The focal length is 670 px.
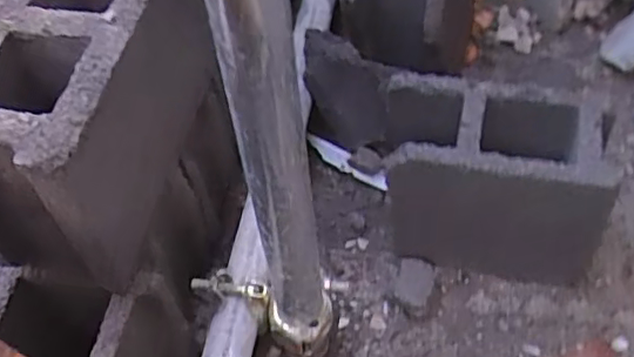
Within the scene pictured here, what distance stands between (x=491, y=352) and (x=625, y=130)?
1.273ft

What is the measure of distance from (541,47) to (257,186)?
27.17 inches

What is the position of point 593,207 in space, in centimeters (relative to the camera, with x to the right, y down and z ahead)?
(26.7, 2.8, 65.8)

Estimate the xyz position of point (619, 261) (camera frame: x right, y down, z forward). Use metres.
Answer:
(0.351, 0.096, 0.791)

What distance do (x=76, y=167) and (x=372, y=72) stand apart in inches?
18.25

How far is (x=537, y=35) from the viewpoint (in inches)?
40.88

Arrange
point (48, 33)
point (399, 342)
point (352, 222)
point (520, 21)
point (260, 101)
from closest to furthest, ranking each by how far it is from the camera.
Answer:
point (260, 101), point (48, 33), point (399, 342), point (352, 222), point (520, 21)

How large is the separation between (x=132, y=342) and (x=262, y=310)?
0.14 meters

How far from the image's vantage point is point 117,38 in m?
0.51

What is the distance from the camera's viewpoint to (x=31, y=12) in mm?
536

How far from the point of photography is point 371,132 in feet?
2.88

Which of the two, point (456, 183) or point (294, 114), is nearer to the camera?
point (294, 114)

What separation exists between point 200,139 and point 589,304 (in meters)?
0.47

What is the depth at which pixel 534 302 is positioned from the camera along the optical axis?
0.76 m

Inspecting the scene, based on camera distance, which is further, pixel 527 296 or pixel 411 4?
pixel 411 4

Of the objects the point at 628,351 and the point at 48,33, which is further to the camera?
the point at 628,351

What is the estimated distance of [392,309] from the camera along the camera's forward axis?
2.519 ft

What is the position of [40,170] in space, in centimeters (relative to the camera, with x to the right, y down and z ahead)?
(-18.2, -0.5, 43.8)

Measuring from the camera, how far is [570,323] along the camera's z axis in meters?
0.75

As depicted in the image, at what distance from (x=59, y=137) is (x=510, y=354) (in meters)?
0.52

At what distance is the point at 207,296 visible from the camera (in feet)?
2.59

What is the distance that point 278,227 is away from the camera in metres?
0.52

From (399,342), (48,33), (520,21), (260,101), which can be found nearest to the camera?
(260,101)
